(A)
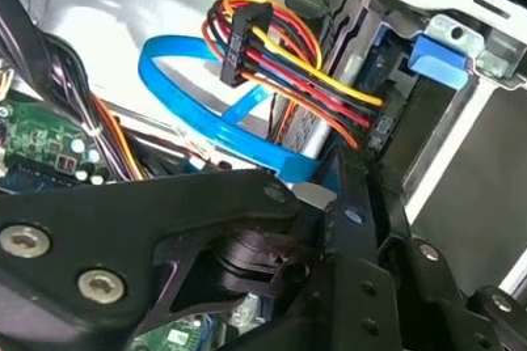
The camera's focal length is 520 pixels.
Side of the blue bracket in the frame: right.
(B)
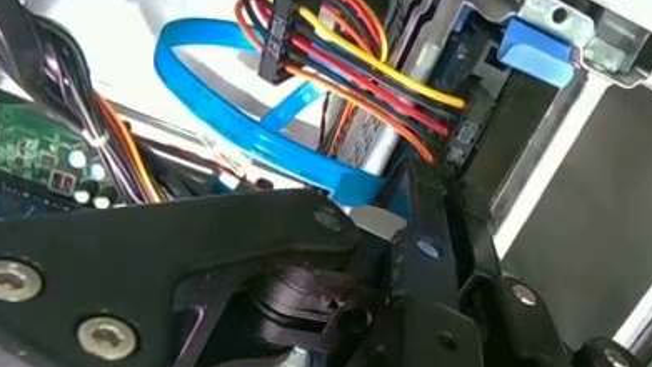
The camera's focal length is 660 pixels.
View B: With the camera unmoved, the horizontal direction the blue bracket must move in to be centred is left.
